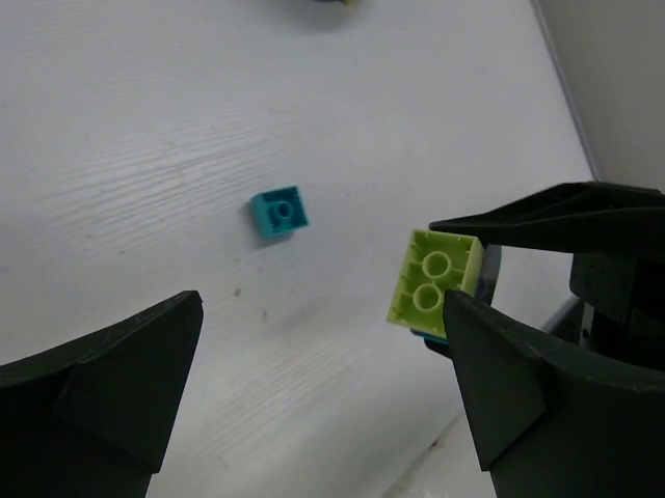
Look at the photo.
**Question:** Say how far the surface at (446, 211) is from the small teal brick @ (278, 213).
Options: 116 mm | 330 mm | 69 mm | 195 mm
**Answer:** 195 mm

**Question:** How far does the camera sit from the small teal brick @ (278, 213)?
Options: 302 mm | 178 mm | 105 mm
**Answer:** 302 mm

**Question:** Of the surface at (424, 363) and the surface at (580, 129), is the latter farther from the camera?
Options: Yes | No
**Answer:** Yes

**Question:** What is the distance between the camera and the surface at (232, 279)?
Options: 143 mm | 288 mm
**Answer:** 288 mm

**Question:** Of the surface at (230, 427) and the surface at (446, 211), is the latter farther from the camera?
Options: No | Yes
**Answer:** Yes

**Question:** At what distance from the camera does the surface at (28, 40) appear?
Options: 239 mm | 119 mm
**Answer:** 239 mm

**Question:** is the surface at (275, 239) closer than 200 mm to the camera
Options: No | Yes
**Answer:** No

